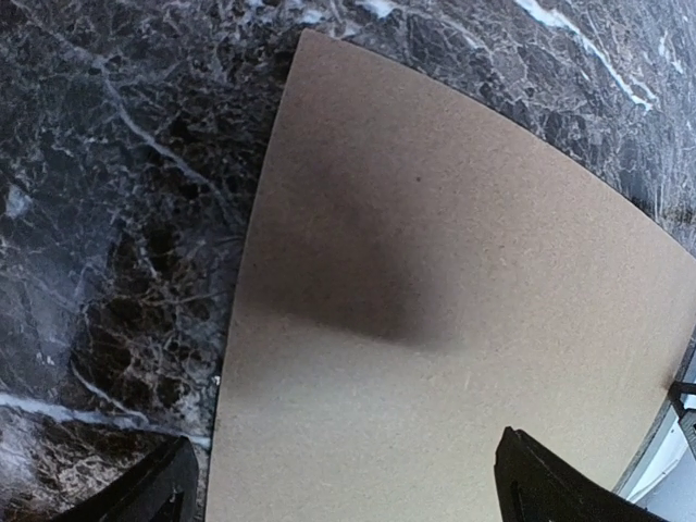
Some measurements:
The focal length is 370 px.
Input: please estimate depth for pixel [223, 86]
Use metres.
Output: The depth of pixel [223, 86] is 0.077 m.
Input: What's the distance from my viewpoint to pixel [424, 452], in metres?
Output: The z-distance from the camera to pixel [424, 452] is 0.132 m.
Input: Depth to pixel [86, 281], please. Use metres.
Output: The distance from the camera to pixel [86, 281] is 0.077 m.
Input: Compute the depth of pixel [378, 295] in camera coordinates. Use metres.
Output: From the look of it, pixel [378, 295] is 0.105 m from the camera.
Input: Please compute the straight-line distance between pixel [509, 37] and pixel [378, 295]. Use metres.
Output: The straight-line distance between pixel [509, 37] and pixel [378, 295] is 0.095 m.
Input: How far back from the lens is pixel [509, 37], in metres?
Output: Pixel [509, 37] has a depth from the camera of 0.099 m.
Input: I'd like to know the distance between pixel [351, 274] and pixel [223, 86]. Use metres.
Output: The straight-line distance between pixel [351, 274] and pixel [223, 86] is 0.058 m.
